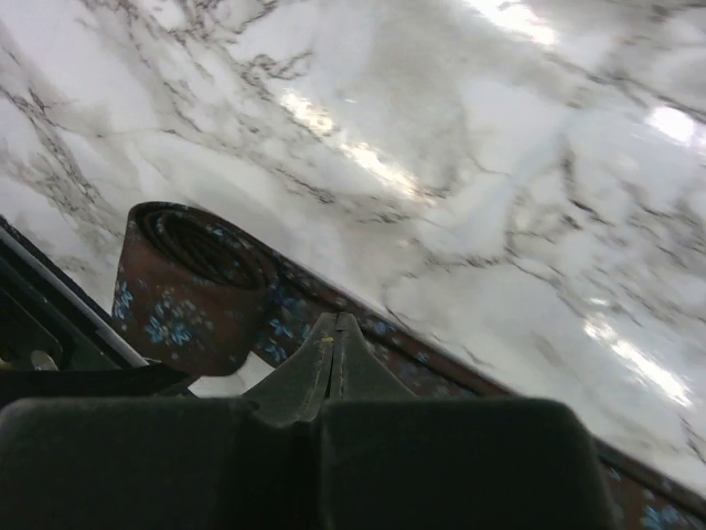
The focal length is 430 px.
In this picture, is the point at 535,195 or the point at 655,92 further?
the point at 535,195

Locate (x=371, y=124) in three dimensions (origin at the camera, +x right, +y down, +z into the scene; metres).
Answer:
(0.006, -0.058, 0.176)

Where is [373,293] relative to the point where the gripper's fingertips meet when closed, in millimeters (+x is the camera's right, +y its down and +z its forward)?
(14, -8, 54)

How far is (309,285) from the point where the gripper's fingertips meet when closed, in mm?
63

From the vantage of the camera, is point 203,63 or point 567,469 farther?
point 203,63

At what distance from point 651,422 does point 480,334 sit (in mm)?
75

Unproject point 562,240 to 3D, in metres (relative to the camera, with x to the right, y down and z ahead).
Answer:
(0.078, -0.010, 0.162)

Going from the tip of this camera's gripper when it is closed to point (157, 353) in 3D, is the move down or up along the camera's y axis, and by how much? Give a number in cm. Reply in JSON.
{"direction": "down", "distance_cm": 1.9}

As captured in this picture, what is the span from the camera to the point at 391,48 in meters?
0.163

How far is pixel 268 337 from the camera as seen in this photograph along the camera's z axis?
0.224 meters

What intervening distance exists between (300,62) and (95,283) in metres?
0.206

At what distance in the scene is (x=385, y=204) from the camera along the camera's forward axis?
7.30 inches

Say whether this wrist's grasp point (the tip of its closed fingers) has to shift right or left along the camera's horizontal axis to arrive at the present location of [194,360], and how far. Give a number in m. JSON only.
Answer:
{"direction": "left", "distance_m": 0.065}

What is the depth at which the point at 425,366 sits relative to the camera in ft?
0.642

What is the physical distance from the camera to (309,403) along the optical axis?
0.251 ft

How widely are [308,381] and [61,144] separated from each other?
0.249 meters

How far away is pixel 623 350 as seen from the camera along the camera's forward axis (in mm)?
167

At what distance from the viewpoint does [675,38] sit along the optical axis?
0.130 m

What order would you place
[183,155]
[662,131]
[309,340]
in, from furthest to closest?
[183,155] > [662,131] > [309,340]

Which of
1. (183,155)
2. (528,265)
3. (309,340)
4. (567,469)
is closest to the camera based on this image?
(567,469)

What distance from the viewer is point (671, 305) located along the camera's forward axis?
155mm

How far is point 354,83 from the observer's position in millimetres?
173

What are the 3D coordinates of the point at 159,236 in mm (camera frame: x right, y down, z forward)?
(-87, -13, 191)

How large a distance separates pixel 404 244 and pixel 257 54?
10.3 centimetres

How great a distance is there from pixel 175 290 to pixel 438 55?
140mm

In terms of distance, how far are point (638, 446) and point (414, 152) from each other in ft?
0.501

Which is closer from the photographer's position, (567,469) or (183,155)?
(567,469)
